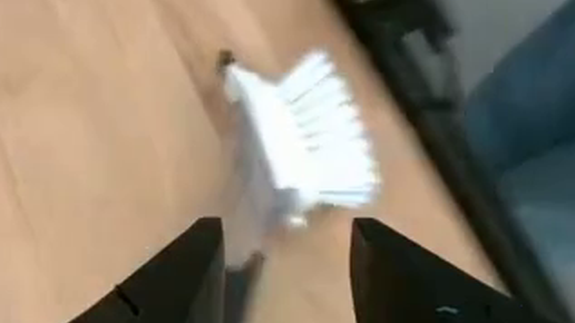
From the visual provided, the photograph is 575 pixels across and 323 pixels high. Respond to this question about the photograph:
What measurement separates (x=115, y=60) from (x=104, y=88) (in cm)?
1.7

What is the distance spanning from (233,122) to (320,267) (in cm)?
8.3

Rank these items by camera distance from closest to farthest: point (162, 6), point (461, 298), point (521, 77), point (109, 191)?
point (461, 298)
point (109, 191)
point (162, 6)
point (521, 77)

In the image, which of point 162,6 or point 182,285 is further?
point 162,6

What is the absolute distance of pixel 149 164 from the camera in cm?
27.4

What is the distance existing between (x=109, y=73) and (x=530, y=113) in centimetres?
63.4

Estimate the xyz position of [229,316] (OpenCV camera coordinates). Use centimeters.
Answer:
(-2.4, 6.1, 23.4)

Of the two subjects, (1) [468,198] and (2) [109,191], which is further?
(1) [468,198]

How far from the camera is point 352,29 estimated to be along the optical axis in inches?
13.29

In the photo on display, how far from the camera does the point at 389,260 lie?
0.09 metres

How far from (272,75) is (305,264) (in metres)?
0.10

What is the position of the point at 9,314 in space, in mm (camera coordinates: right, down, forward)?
(-114, 63, 233)

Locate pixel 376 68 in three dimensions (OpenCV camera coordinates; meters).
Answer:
(0.049, -0.053, 0.333)

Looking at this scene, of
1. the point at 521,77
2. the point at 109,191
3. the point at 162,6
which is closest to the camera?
the point at 109,191

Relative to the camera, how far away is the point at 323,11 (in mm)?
337

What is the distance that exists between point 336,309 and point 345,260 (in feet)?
0.08

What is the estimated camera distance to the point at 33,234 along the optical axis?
0.25m

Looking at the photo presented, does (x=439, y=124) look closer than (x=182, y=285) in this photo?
No

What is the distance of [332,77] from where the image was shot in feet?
0.91

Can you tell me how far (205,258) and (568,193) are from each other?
2.499 ft

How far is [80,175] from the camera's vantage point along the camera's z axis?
262mm

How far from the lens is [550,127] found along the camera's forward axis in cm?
77.1

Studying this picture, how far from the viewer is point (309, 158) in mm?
261
